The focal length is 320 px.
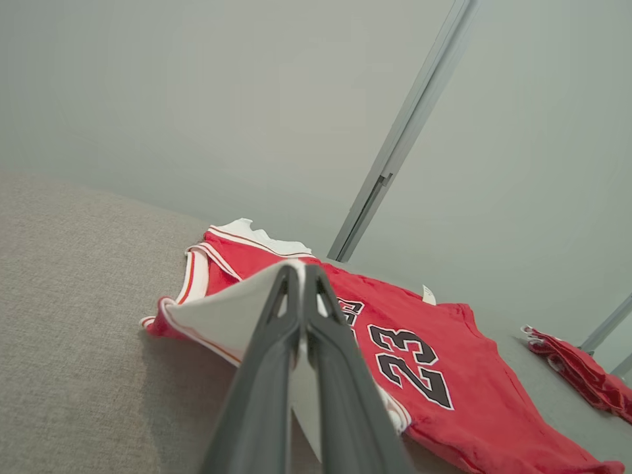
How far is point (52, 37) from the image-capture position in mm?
584

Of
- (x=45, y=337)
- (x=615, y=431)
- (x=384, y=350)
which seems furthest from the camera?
(x=615, y=431)

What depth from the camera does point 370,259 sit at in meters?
0.91

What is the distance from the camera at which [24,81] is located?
0.61 meters

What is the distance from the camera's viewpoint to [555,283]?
1.02 m

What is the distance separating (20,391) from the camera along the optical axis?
17.5cm

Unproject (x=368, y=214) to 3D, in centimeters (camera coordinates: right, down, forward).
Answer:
(13.6, -5.8, 84.7)

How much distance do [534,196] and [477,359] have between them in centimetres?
66.4

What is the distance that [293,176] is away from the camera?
76.9 cm

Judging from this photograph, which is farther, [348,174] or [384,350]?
[348,174]

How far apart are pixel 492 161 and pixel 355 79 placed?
406 mm

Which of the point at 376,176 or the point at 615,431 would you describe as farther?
the point at 376,176

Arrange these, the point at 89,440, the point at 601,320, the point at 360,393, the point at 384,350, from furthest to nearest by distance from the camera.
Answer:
the point at 601,320 → the point at 384,350 → the point at 89,440 → the point at 360,393

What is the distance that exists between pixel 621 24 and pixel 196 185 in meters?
1.03

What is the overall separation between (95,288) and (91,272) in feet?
0.08

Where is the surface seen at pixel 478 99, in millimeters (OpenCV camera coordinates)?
(374, -317, 756)

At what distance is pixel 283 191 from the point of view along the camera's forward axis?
30.76 inches

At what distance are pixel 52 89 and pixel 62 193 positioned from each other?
0.39 meters

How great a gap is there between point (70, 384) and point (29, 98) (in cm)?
70.4

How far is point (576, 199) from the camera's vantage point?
89.7 cm

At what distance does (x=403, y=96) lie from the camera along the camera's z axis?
2.389 feet

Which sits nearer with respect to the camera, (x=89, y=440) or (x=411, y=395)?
(x=89, y=440)

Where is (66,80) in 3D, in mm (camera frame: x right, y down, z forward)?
(-489, -308, 618)
